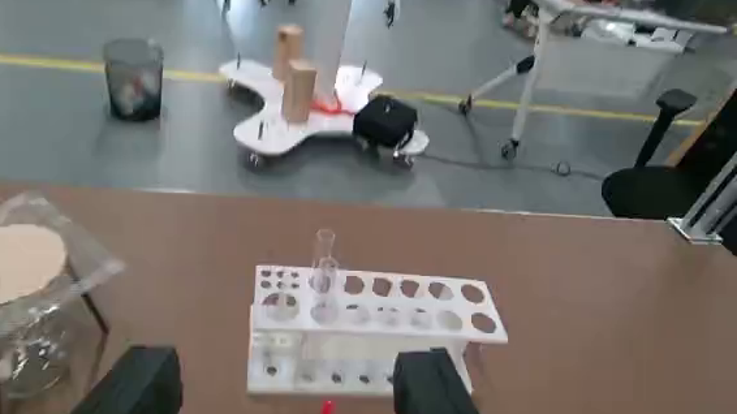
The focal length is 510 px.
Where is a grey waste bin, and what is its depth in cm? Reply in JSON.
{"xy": [133, 61], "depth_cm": 214.9}
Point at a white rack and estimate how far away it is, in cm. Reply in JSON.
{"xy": [386, 313], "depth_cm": 43.4}
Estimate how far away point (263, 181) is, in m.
1.98
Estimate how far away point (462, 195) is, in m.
2.15
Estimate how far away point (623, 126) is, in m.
3.06
